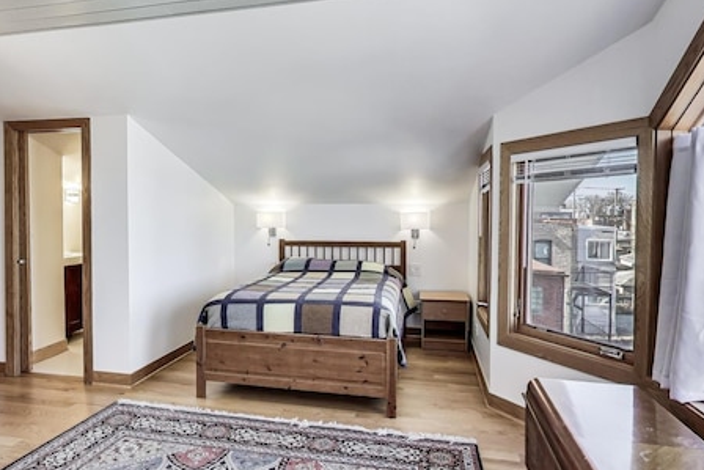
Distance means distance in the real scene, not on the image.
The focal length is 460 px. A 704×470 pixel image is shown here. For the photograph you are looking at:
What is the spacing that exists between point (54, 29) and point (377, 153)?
2.41m

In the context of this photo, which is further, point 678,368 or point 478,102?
point 478,102

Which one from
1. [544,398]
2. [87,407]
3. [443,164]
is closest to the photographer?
[544,398]

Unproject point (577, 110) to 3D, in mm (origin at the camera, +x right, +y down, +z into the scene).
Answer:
(1237, -678, 2749)

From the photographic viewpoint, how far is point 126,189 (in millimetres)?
3461

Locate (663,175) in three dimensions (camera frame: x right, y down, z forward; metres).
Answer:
(1.42, -0.26, 2.29)

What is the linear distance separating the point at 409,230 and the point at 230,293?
7.91ft

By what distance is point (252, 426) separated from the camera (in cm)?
274

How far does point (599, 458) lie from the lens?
1412 millimetres

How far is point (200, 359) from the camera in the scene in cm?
328

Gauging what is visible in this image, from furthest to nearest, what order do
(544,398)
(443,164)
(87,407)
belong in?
1. (443,164)
2. (87,407)
3. (544,398)

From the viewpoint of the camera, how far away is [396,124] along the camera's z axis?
3481mm

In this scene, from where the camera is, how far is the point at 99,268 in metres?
3.49

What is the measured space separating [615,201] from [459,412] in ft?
5.21

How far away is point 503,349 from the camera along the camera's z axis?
3162 mm

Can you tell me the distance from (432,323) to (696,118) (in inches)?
123

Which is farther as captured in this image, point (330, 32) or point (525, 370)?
point (525, 370)

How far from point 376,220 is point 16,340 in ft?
12.1

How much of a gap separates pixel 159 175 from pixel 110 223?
63 centimetres

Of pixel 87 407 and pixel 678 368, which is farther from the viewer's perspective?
pixel 87 407

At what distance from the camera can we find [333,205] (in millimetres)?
5433

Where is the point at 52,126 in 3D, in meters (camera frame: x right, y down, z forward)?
(-2.41, -0.87, 3.61)

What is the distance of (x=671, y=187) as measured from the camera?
2125 millimetres
